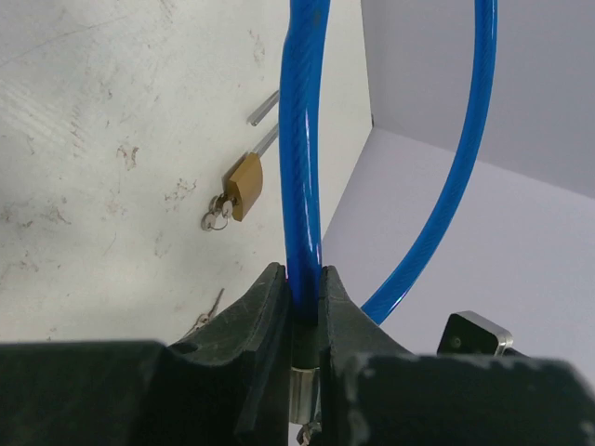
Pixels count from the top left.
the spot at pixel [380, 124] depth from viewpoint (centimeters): 91
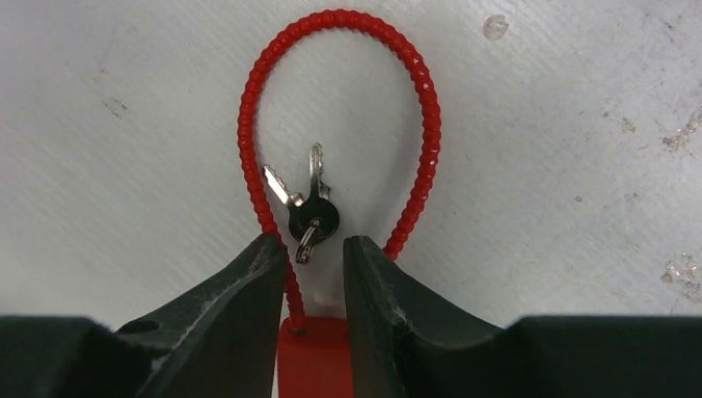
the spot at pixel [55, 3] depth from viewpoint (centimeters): 14
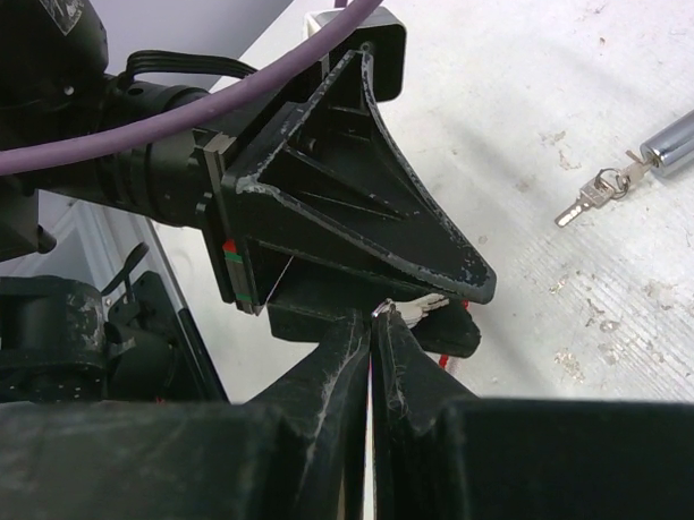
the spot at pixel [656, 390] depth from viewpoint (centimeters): 26
